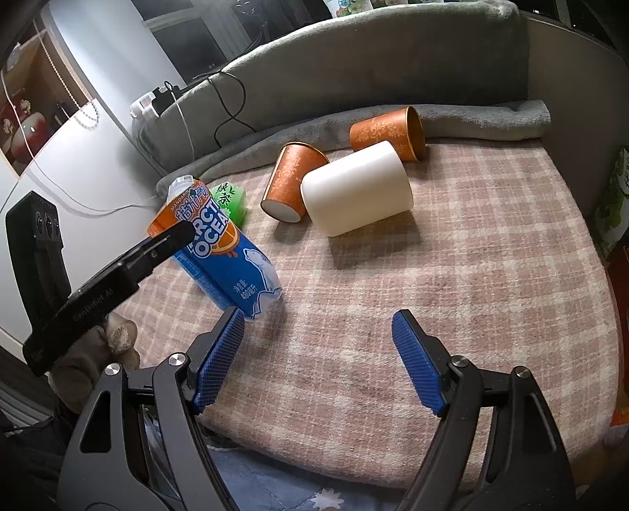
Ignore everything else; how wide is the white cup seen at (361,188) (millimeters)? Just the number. 67
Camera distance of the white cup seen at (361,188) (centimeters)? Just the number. 20.6
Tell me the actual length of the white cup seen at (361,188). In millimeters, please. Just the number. 96
